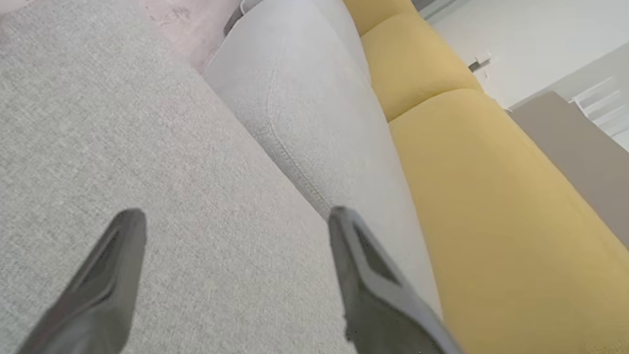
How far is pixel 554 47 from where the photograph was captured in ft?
7.007

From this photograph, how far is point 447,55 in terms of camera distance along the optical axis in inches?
78.56

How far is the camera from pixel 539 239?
0.990m

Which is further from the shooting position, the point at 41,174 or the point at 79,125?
the point at 79,125

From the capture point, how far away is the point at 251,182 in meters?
0.356

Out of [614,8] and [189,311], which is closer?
[189,311]

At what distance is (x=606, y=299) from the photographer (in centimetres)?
83.1

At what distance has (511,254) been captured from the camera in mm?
993

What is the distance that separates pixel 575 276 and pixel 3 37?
3.097ft

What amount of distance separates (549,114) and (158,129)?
6.051 feet

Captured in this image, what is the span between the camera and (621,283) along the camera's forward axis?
852 mm

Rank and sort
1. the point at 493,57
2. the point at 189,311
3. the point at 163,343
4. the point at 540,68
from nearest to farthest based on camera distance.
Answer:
the point at 163,343 → the point at 189,311 → the point at 540,68 → the point at 493,57

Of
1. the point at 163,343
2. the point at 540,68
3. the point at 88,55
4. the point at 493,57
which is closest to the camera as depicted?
the point at 163,343

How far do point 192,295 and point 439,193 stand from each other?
111.6cm

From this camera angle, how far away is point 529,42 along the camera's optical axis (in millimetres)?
2299

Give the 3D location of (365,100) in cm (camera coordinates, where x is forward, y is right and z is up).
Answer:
(123.2, 12.5, 19.7)

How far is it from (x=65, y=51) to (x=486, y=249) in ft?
3.159

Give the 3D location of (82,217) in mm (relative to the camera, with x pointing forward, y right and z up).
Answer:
(187, -101, -18)

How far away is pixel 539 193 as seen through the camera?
110.2 centimetres

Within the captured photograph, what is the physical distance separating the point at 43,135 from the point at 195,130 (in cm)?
13.5

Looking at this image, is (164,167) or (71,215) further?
(164,167)

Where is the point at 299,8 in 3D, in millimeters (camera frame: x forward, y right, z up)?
(1306, -44, 473)

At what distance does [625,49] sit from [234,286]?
2.072 metres
